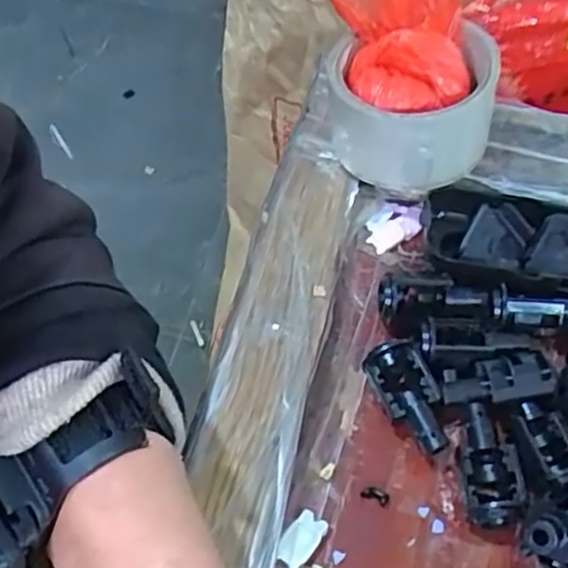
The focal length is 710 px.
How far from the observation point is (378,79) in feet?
1.202

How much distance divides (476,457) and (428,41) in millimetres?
208

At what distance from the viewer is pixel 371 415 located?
0.330m

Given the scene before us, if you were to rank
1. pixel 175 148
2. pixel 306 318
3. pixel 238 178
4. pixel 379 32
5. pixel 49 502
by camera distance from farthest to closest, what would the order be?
pixel 175 148 > pixel 238 178 > pixel 379 32 > pixel 306 318 > pixel 49 502

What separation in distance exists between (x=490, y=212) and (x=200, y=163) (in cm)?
111.3

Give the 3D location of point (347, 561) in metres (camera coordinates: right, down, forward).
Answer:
(0.026, 0.115, 0.291)

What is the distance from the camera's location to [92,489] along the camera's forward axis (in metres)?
0.226

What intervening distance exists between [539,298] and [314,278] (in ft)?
0.365

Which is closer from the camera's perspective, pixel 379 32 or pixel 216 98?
pixel 379 32

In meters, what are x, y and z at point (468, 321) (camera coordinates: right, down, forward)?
(0.091, 0.018, 0.346)

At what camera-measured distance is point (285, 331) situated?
334 millimetres

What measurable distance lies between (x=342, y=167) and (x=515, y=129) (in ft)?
0.341

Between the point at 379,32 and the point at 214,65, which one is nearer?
the point at 379,32

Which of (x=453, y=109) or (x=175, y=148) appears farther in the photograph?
(x=175, y=148)

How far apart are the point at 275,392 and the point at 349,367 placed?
0.144 feet

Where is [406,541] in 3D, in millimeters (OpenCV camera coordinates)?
(52, 110, 297)

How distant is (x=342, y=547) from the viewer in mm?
295

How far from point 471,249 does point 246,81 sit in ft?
1.898

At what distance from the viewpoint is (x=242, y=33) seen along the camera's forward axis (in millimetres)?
855

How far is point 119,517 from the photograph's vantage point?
0.219 m

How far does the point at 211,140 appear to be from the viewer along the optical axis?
1.451 m

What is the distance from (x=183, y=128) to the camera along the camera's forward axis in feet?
4.995

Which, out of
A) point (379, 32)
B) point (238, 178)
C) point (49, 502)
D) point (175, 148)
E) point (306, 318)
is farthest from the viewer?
point (175, 148)
